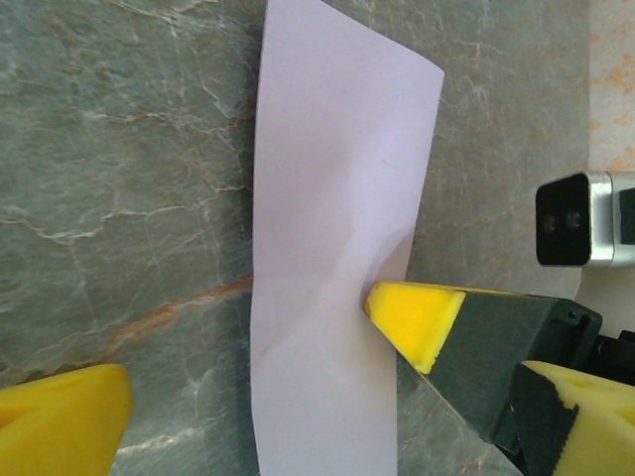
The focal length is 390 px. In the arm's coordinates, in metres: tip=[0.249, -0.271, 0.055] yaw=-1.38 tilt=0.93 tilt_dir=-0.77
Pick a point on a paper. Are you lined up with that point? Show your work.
Paper: pixel (327, 198)
Spot straight below the gripper: (216, 352)
Error right in the picture: about 0.048 m
Error up in the picture: about 0.053 m
Picture right, in the arm's axes = (cos(yaw), sin(yaw)) = (cos(-1.38), sin(-1.38)) = (0.190, -0.982)
Picture up, in the arm's axes = (-sin(yaw), cos(yaw)) = (0.982, 0.190)
Move = error right * picture right + error up * picture up = 0.048 * (0.190, -0.982) + 0.053 * (0.982, 0.190) = (0.061, -0.037) m
Target = tip + move = (0.249, -0.271) + (0.061, -0.037) = (0.310, -0.308) m
Length of the move = sqrt(0.061^2 + (-0.037)^2) = 0.071 m
Lined up (within 0.02 m)? 0.071 >= 0.02, so no
